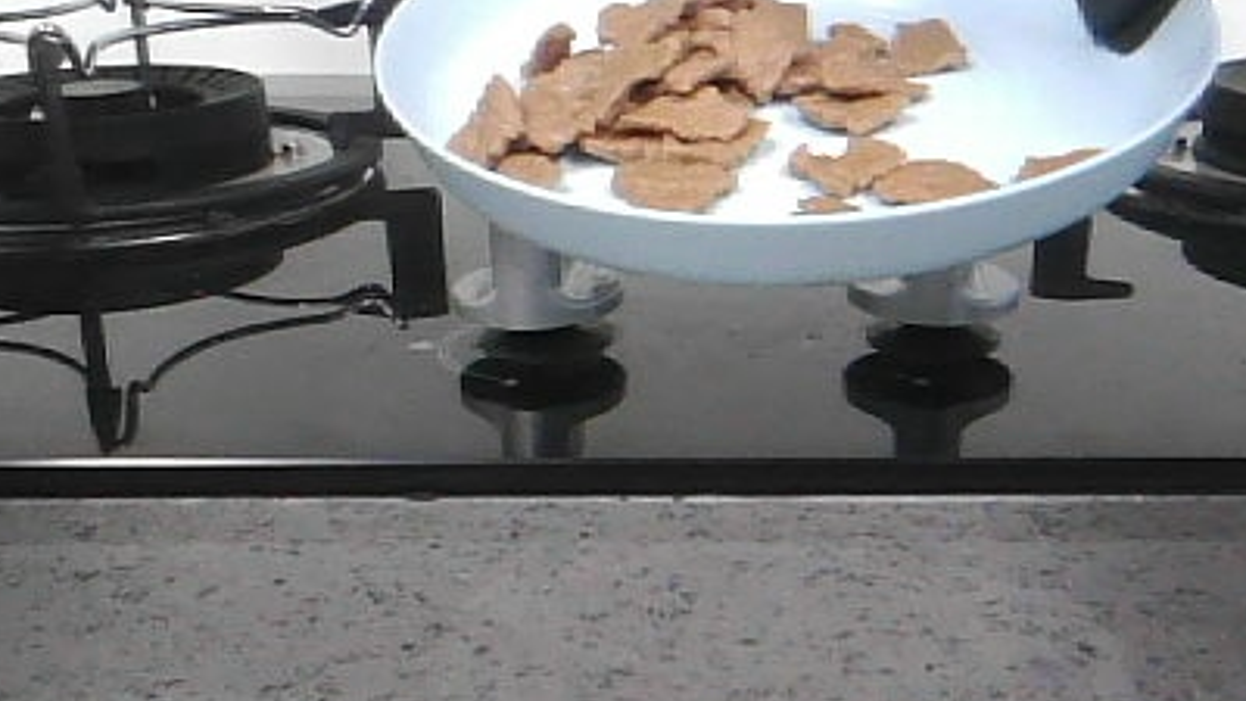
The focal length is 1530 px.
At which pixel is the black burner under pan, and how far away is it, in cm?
(197, 119), 49.3 cm
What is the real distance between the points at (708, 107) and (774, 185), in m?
0.024
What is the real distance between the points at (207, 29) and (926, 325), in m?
0.568
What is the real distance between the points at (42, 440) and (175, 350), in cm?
9.9
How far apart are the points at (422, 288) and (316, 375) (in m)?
0.301
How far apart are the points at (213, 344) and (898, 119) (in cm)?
59.7
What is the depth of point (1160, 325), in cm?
83.1
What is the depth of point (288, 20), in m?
0.781
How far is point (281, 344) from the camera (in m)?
0.844
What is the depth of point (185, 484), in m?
0.313
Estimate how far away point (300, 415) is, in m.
0.856
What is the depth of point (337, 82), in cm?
79.2
